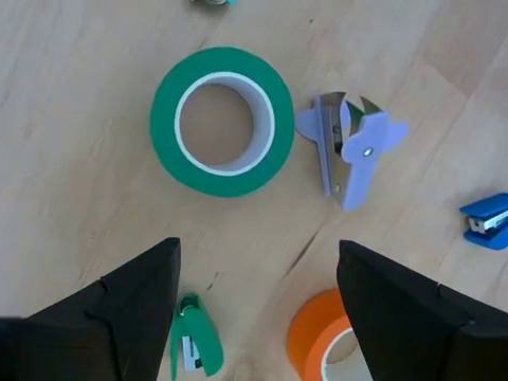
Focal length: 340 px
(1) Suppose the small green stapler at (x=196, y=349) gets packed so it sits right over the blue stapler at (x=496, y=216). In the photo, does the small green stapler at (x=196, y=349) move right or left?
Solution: right
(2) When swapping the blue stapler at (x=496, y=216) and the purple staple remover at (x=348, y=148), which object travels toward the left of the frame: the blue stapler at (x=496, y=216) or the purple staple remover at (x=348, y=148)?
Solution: the blue stapler
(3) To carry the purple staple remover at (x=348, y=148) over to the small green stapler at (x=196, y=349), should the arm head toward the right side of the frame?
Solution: no
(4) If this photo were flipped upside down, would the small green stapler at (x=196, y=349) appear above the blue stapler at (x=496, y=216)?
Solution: yes
